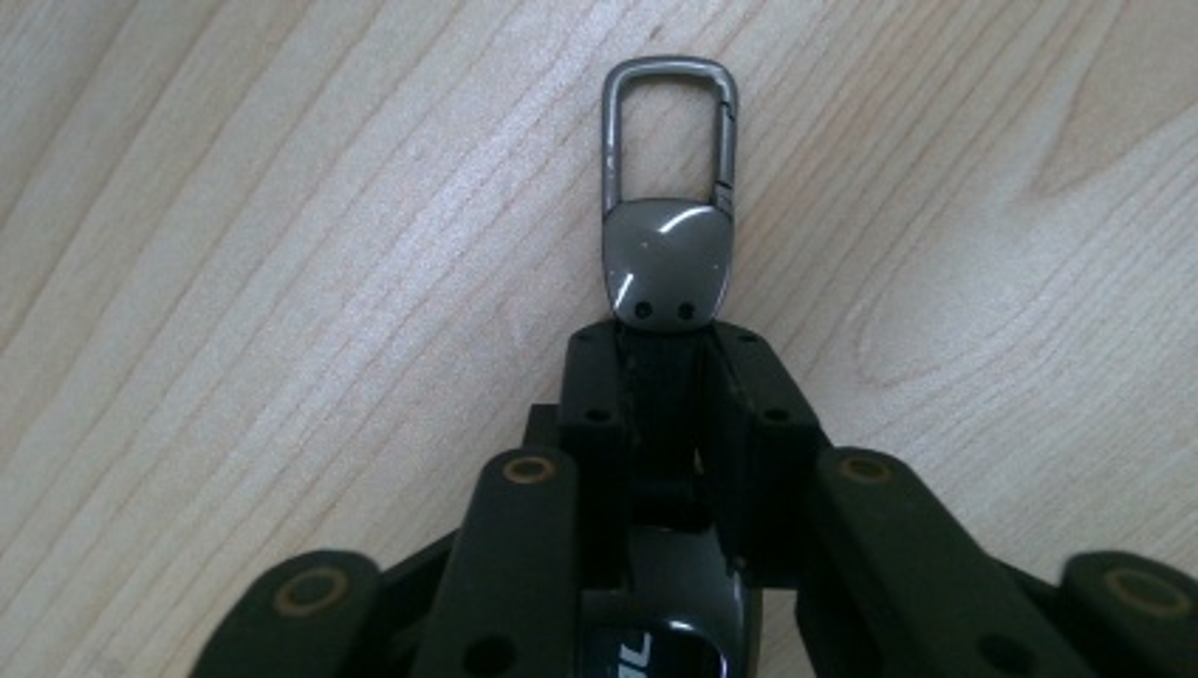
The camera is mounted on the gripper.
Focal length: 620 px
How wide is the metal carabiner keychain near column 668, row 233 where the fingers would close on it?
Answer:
about 2.0 cm
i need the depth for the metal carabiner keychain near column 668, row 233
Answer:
about 8.3 cm
